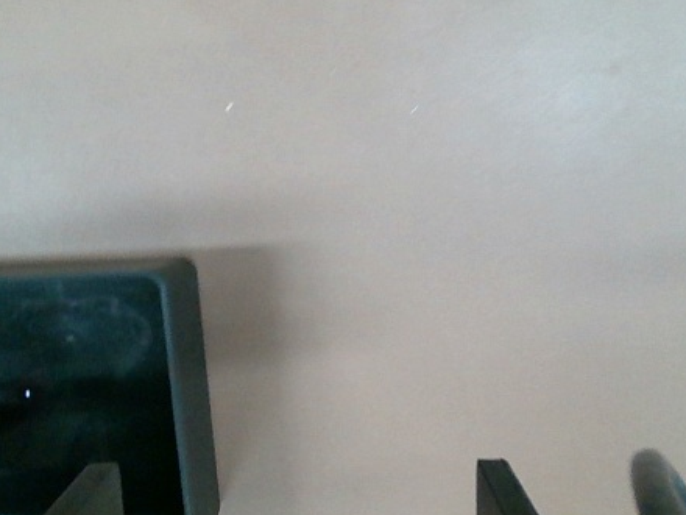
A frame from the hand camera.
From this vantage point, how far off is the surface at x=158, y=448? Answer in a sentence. The surface at x=158, y=448 is at a depth of 19.6 inches.
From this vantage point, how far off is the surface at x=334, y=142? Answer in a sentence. The surface at x=334, y=142 is at a depth of 17.9 inches.
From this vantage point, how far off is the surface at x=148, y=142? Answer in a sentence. The surface at x=148, y=142 is at a depth of 18.2 inches.
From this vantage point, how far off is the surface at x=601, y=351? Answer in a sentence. The surface at x=601, y=351 is at a depth of 18.6 inches.
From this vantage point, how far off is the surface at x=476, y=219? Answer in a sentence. The surface at x=476, y=219 is at a depth of 18.1 inches.
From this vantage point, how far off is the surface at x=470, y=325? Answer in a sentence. The surface at x=470, y=325 is at a depth of 18.7 inches.
